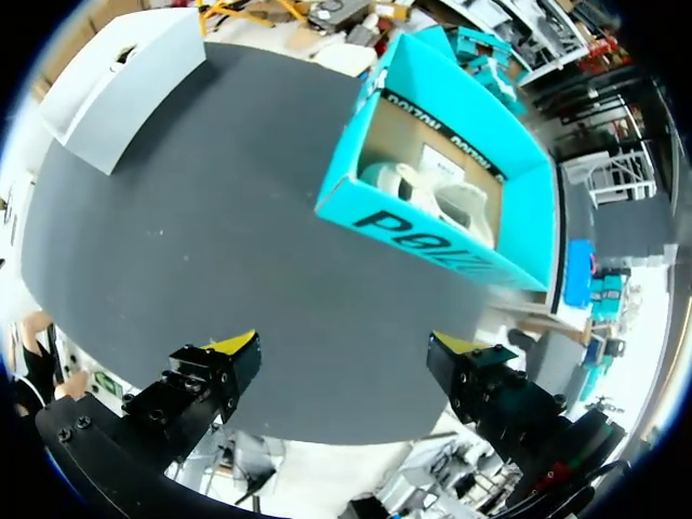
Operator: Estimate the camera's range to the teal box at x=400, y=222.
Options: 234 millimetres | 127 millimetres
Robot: 234 millimetres
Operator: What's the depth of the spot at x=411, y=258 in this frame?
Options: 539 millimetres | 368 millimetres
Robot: 368 millimetres
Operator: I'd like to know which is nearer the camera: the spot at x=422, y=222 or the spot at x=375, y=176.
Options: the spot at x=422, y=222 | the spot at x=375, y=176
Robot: the spot at x=422, y=222
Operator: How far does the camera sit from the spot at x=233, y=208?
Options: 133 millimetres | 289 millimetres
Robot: 289 millimetres
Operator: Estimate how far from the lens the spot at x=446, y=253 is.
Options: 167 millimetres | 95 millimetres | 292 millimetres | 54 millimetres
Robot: 292 millimetres
